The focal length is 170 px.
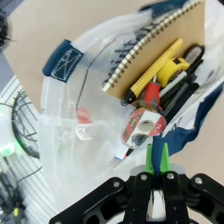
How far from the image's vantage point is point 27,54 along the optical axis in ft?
1.305

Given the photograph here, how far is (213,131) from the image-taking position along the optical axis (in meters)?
0.338

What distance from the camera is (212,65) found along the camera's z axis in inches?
13.20

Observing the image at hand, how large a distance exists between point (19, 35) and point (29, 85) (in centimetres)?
16.1

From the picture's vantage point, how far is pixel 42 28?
0.399 metres

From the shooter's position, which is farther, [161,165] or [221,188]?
[161,165]

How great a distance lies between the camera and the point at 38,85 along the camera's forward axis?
0.390 metres

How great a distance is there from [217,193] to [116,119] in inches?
11.42

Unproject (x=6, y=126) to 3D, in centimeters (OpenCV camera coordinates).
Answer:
(-34.3, 4.5, 47.8)

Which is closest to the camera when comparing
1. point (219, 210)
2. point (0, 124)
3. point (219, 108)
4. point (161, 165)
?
point (219, 210)

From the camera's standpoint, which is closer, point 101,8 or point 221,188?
point 221,188

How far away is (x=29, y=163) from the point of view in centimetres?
50.0

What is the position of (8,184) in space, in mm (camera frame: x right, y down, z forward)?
(-372, 251, 491)

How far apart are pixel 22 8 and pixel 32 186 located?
57.5 cm

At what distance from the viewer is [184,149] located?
1.139 feet

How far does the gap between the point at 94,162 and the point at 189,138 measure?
213mm

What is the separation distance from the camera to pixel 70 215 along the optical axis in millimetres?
76
